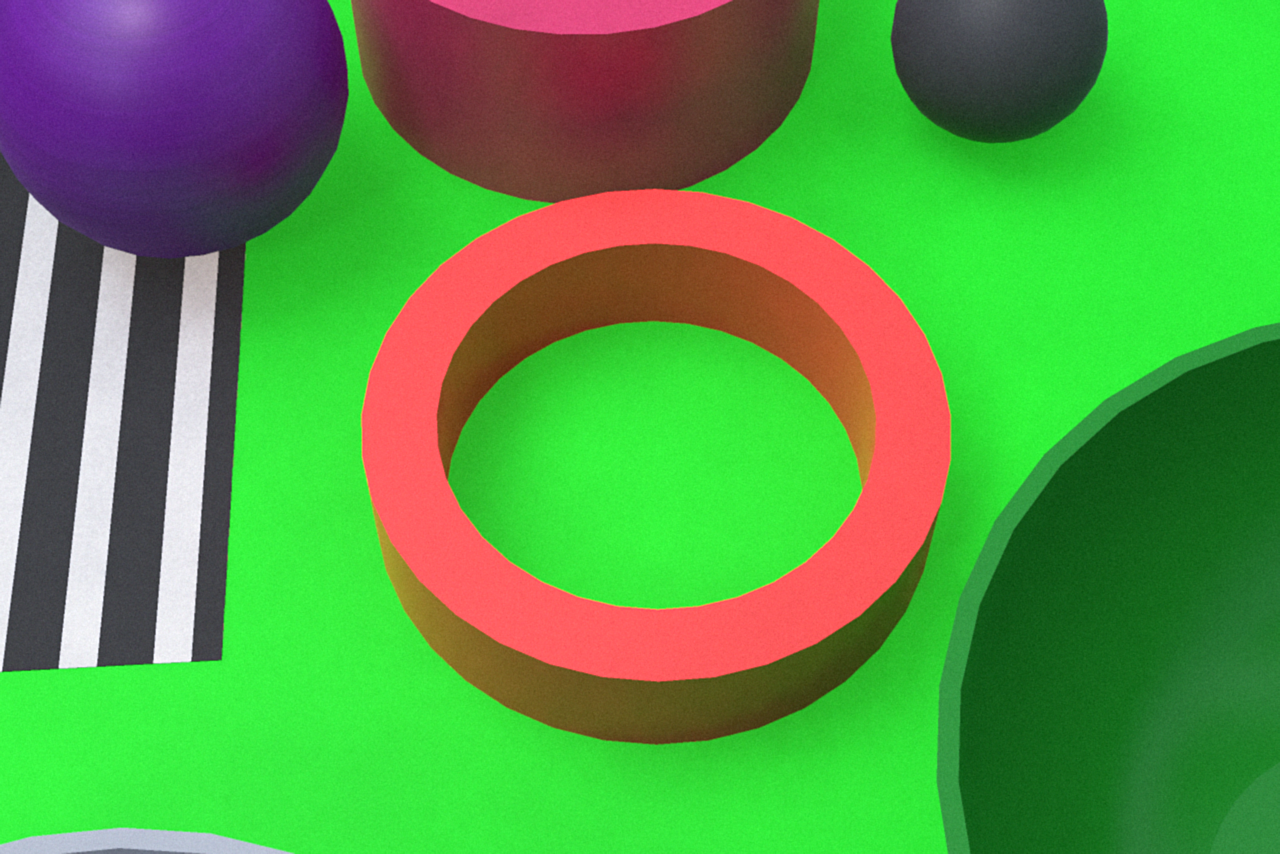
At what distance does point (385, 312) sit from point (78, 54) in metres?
0.077

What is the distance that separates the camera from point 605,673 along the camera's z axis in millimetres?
317

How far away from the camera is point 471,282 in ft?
1.183

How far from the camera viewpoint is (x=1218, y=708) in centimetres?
33.4

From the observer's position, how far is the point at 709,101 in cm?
38.7

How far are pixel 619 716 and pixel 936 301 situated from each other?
11.2 centimetres

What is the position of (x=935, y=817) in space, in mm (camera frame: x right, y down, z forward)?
(49, 65, 330)

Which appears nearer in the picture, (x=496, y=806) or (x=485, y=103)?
(x=496, y=806)

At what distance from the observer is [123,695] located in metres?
0.341

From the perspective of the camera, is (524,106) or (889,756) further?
(524,106)

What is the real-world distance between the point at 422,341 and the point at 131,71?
0.222ft

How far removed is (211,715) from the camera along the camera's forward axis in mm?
339

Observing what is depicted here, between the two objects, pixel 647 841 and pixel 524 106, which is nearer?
pixel 647 841

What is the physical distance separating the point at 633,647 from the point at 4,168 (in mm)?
177

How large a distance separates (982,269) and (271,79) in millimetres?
142

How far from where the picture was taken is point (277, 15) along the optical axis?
0.353 metres

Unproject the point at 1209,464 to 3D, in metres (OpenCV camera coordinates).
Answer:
(0.093, 0.006, 0.324)

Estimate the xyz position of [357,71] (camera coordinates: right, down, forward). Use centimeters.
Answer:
(-6.0, -7.5, 42.2)

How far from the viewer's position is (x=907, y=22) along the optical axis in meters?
0.390

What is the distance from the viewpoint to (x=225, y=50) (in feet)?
1.133

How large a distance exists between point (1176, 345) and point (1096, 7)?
0.220ft
